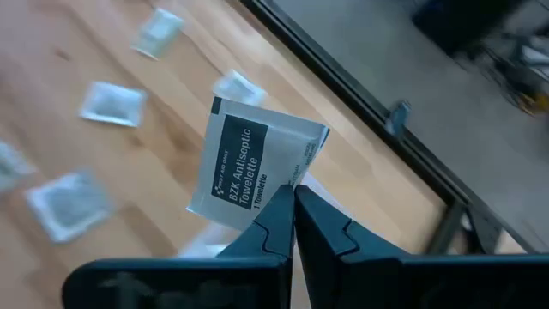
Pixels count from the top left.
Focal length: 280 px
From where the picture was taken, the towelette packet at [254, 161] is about 114 mm away.
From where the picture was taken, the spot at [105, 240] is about 258 mm away.
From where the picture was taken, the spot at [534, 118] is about 2297 mm away.
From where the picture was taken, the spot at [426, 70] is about 2121 mm away.
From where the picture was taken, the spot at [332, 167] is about 375 mm away.
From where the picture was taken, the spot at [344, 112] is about 428 mm away.
